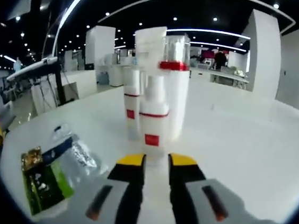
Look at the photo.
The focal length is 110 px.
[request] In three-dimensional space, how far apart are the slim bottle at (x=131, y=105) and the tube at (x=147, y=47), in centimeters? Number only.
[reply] 9.2
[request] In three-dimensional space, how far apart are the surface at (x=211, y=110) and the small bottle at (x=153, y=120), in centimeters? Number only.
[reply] 26.0
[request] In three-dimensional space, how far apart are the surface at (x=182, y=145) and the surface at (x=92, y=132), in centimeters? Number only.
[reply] 17.2
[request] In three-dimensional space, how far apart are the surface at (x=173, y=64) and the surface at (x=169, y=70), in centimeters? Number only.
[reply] 1.0
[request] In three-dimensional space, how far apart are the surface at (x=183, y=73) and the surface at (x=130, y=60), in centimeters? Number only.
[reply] 343.6
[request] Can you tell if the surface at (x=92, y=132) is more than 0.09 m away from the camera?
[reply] Yep.
